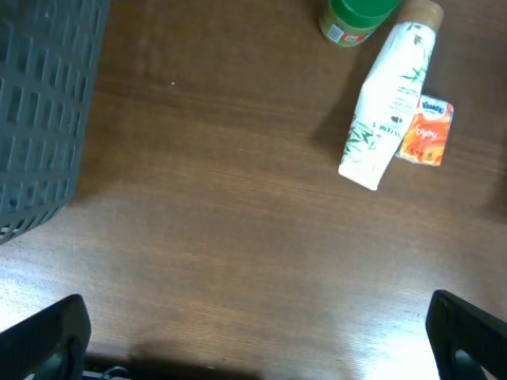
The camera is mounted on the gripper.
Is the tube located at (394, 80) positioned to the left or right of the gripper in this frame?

right

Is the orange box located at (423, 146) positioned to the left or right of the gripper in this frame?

right

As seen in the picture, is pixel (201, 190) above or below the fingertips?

above

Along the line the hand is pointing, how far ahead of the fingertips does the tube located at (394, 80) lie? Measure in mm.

around 330 mm

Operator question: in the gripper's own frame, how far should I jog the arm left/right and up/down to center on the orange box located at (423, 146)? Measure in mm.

189 mm right / 57 mm down

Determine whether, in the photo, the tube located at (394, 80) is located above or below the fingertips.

above

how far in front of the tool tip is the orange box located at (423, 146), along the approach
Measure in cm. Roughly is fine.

around 31 cm

